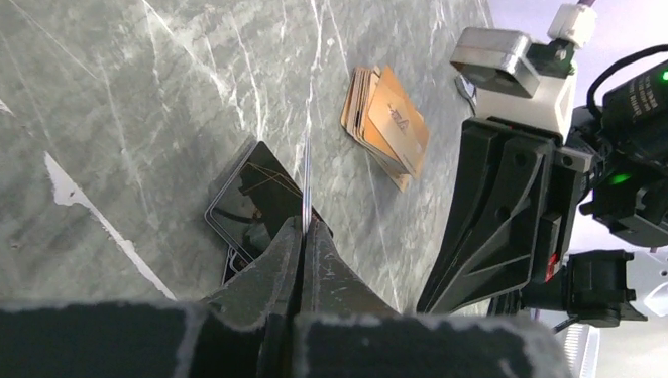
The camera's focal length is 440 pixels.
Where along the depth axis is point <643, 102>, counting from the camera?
About 10.7 inches.
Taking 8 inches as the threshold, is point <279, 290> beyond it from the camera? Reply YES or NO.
NO
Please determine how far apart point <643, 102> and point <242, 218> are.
approx 10.0 inches
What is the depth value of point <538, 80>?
Approximately 9.8 inches.
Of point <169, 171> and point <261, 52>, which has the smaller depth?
Point <169, 171> is closer to the camera.
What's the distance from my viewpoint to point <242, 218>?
The depth is 8.9 inches.
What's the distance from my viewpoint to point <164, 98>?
Around 7.9 inches.
